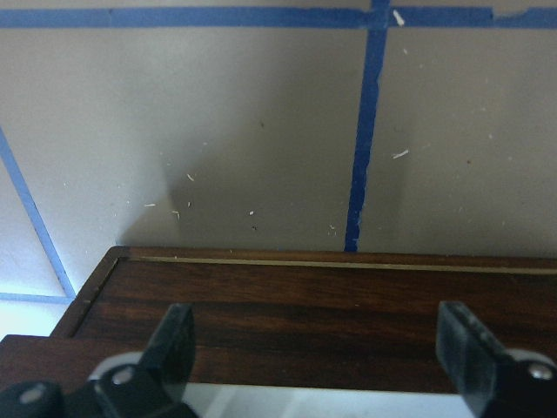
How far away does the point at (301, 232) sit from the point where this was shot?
11.4 inches
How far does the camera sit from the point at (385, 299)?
10.3 inches
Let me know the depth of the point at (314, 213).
11.0 inches
